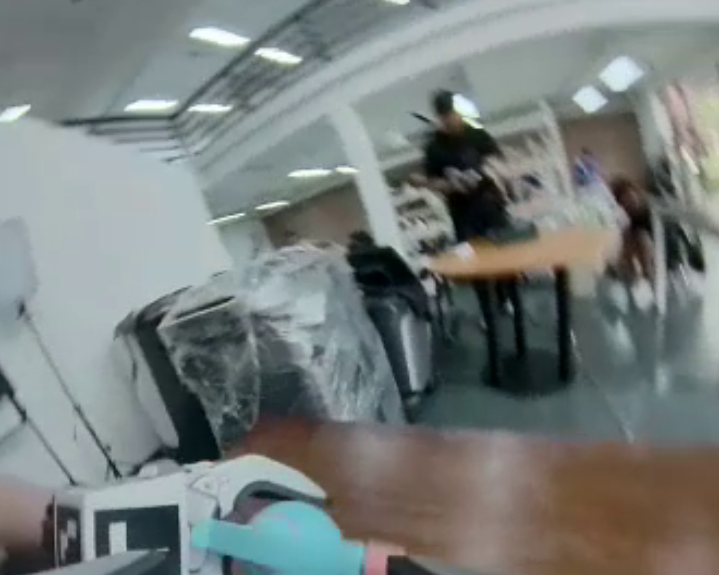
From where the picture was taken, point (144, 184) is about 2.18 m away.
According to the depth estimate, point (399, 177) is 4.16 m from the camera.
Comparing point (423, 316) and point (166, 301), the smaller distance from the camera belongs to point (166, 301).
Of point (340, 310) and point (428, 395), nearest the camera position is point (340, 310).
